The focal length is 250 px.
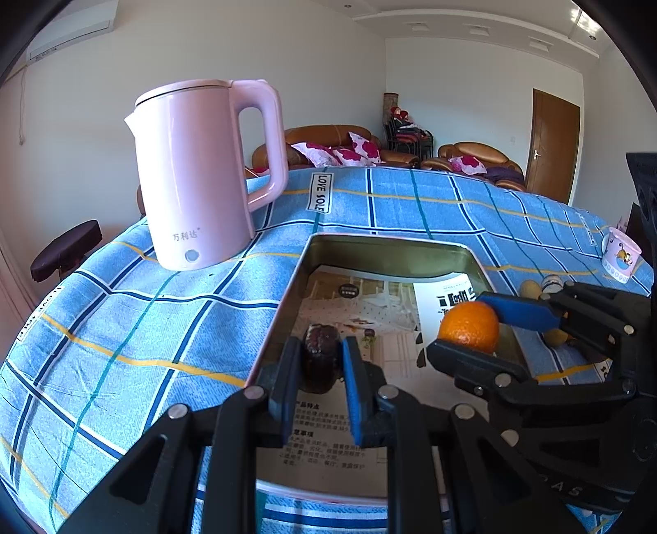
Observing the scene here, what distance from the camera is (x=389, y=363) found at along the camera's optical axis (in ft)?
0.531

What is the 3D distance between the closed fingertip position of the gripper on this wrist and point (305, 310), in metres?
0.079

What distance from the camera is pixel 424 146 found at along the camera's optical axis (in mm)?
3319

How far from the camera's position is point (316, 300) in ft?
0.711

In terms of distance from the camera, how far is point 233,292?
22.5cm

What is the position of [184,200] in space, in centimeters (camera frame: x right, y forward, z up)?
(-14.8, 23.2, 8.7)

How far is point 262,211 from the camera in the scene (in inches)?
14.66

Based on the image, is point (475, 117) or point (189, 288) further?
point (475, 117)

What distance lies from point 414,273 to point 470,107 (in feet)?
14.444

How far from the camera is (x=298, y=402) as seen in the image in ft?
0.458

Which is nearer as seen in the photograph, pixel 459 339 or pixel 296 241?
pixel 459 339

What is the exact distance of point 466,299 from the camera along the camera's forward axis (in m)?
0.194

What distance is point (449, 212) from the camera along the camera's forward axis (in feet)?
1.143

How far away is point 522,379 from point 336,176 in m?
0.393

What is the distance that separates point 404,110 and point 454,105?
3.037ft

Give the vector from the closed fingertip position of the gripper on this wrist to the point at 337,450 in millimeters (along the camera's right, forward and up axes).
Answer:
(9, -16, -58)

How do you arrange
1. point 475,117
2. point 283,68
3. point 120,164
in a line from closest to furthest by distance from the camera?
1. point 120,164
2. point 283,68
3. point 475,117

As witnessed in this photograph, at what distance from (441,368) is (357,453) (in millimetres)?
64

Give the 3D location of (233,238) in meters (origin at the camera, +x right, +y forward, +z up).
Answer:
(-0.105, 0.286, 0.051)

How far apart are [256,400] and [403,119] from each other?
4.350m

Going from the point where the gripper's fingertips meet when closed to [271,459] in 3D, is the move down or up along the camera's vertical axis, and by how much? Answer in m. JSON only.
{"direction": "down", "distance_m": 0.061}

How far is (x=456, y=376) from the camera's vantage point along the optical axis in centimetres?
9.6

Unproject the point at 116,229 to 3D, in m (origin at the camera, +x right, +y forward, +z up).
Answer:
(-1.614, 1.467, 0.405)

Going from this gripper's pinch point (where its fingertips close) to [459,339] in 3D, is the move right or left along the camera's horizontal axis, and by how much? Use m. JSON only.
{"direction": "right", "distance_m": 0.070}

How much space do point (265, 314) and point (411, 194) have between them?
307mm

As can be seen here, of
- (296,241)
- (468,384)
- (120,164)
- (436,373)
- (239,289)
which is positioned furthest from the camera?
(120,164)

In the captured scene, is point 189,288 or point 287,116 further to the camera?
point 287,116
